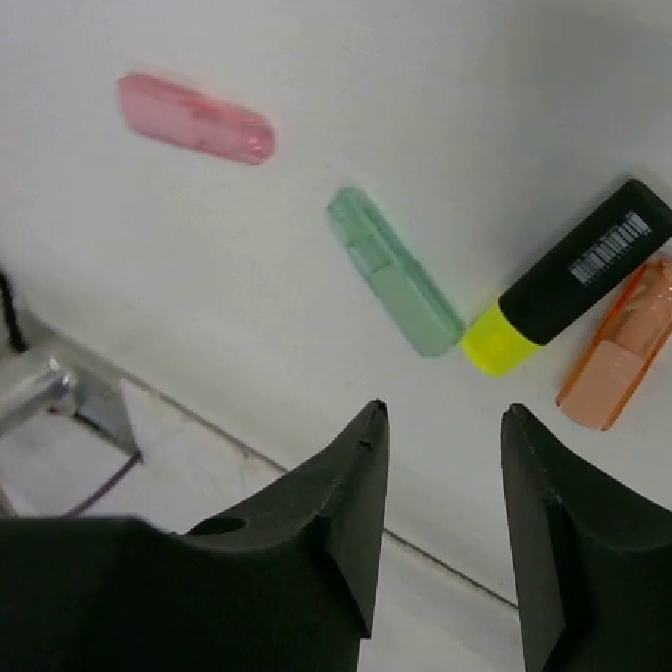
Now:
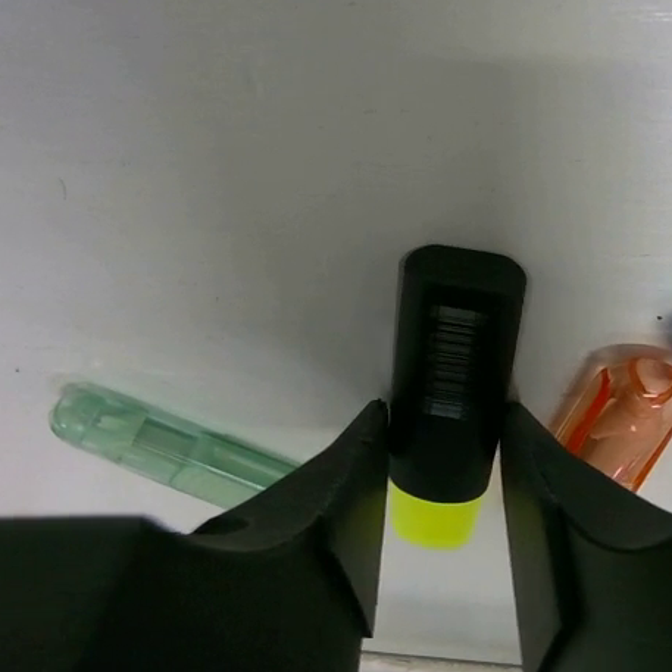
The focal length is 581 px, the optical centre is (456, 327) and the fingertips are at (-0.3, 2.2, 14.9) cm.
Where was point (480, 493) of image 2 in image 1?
[545, 341]
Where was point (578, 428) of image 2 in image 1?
[620, 300]
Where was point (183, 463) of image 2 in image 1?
[388, 262]
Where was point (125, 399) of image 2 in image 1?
[372, 211]
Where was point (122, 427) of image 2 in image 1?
[362, 227]
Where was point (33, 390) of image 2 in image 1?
[327, 185]
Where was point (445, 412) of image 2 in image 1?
[579, 274]
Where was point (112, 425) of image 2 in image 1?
[357, 223]
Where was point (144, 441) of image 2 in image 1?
[371, 240]
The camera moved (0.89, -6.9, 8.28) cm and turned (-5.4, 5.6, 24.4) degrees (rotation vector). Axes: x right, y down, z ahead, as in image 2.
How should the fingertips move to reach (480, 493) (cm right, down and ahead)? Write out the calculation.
Same point in image 1: (545, 341)
Lens distortion: small
Corrected for the turn = (545, 341) rotated by (5.4, -5.6, -24.4) degrees = (476, 262)
Parallax in y = 262 - 493 = -231 px
Pixels from centre = 262 - 327 = -65 px
Depth = (focal length × move down - pixels from centre × move ahead) / parallax = (581 × (-6.9) - (-65) × 8.28) / (-231) = (-4008.9 - (-538.2)) / (-231) = -3470.7 / (-231) = 15.0 cm
Right of the camera = (x - centre x) × depth / focal length = (480 - 456) × 15.0 / 581 = 0.6 cm
Down from the camera = (y - centre y) × depth / focal length = (493 - 327) × 15.0 / 581 = 4.3 cm
From the fingertips = (right, down, depth) - fingertips = (0.6, 4.3, 15.0) - (-0.3, 2.2, 14.9) = (0.9, 2.1, 0.1) cm
Between the fingers? maybe
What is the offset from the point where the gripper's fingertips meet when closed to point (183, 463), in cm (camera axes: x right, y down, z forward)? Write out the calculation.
Same point in image 1: (388, 262)
Lens distortion: small
Corrected for the turn = (388, 262) rotated by (5.4, -5.6, -24.4) degrees = (297, 253)
Parallax in y = 253 - 463 = -210 px
Pixels from centre = 253 - 327 = -74 px
Depth = (focal length × move down - pixels from centre × move ahead) / parallax = (581 × (-6.9) - (-74) × 8.28) / (-210) = (-4008.9 - (-612.72)) / (-210) = -3396.18 / (-210) = 16.2 cm
Right of the camera = (x - centre x) × depth / focal length = (183 - 456) × 16.2 / 581 = -7.6 cm
Down from the camera = (y - centre y) × depth / focal length = (463 - 327) × 16.2 / 581 = 3.8 cm
From the fingertips = (right, down, depth) - fingertips = (-7.6, 3.8, 16.2) - (-0.3, 2.2, 14.9) = (-7.3, 1.6, 1.3) cm
Between the fingers? no
